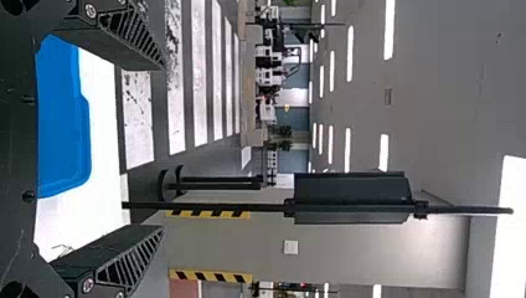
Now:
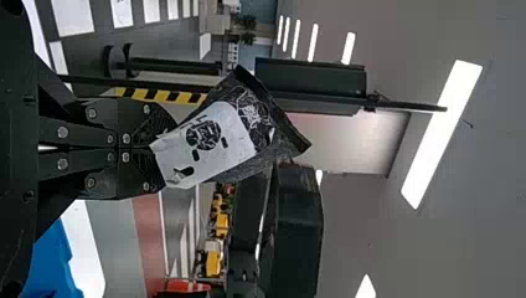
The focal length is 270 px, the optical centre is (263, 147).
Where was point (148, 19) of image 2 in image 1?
[197, 142]
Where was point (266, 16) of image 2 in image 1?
[300, 124]
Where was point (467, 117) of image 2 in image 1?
out of view
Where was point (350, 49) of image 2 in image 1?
[386, 149]
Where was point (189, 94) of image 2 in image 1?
[230, 212]
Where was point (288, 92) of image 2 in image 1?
[330, 205]
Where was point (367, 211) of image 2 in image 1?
out of view
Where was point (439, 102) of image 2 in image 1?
[501, 202]
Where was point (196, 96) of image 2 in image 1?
[238, 212]
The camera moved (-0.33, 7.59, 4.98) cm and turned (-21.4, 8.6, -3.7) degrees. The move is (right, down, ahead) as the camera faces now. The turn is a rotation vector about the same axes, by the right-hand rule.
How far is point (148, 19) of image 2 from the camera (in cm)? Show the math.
Match in image 1: (197, 142)
Lens distortion: small
With the camera's turn undone = (197, 142) rotated by (21.4, -8.6, 3.7) degrees = (148, 25)
Disparity in y = 25 - 19 = 6 px, too small to triangulate
Estimated depth: about 291.7 cm
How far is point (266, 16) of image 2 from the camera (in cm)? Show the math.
Match in image 1: (300, 124)
Lens distortion: small
With the camera's turn undone = (300, 124) rotated by (21.4, -8.6, 3.7) degrees = (266, 16)
Disparity in x = 266 - 266 = 0 px, too small to triangulate
Estimated depth: about 1176.4 cm
